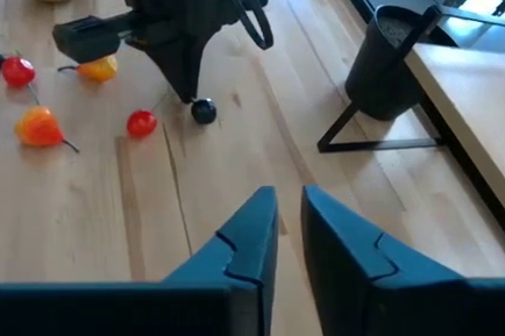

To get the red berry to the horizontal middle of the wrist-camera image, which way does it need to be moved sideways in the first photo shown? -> Right
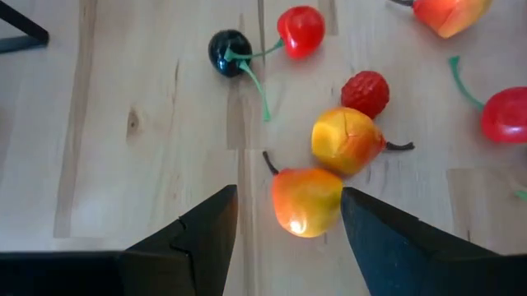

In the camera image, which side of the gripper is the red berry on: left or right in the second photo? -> Right
